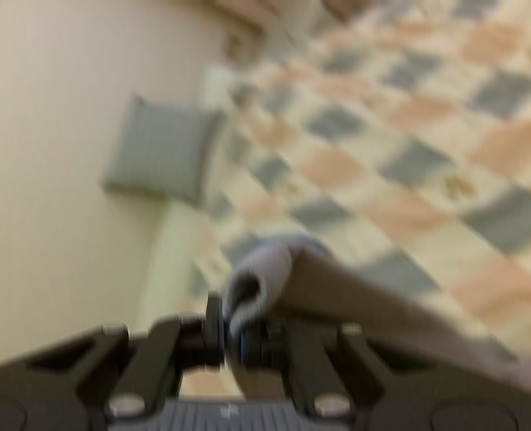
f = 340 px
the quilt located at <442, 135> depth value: 67.7 cm
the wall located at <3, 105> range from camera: 110.0 cm
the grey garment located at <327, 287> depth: 12.9 cm
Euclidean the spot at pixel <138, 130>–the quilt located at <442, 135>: 115.6 cm
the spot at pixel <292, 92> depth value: 110.4 cm
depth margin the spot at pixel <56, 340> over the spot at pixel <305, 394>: 107.5 cm
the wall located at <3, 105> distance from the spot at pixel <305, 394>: 159.4 cm
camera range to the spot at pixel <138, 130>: 135.8 cm
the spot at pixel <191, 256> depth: 126.7 cm
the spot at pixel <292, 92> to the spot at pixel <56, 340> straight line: 128.8 cm
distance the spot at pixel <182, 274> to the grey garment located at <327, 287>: 118.2 cm
